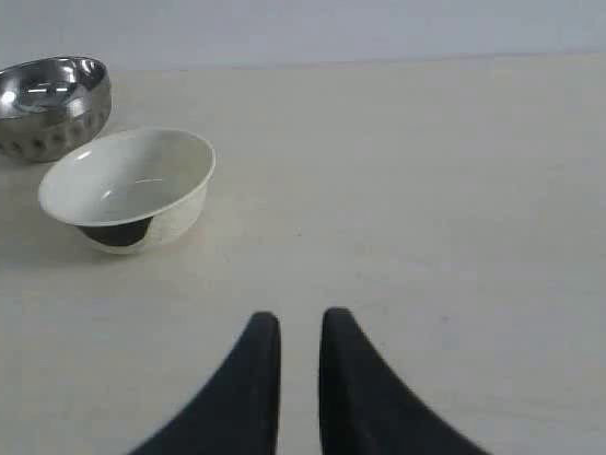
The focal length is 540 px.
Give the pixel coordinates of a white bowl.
[128, 184]

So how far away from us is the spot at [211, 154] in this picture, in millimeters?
406 mm.

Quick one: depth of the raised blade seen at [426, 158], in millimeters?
Raised blade not found.

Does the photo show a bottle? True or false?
False.

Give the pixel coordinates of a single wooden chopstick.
Single wooden chopstick not found.

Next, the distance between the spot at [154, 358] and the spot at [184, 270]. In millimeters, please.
75 mm.

